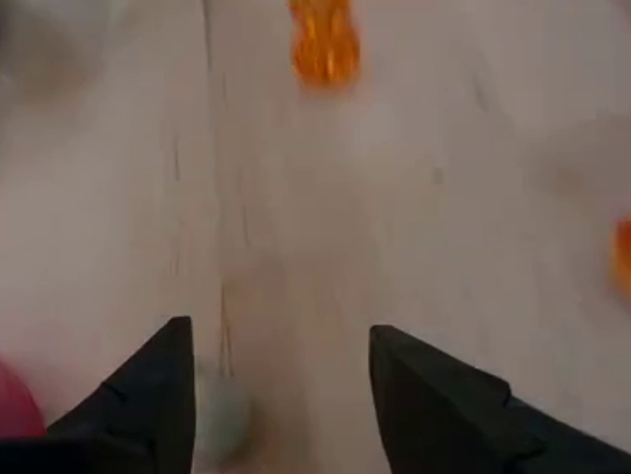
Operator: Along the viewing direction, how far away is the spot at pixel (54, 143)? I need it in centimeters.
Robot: 21.1 cm
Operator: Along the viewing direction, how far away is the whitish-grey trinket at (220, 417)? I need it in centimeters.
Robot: 12.5 cm
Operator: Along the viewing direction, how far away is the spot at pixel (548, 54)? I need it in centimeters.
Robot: 17.7 cm
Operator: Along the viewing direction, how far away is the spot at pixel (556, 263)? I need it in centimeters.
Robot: 14.2 cm
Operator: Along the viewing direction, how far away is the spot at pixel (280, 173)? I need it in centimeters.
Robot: 17.7 cm
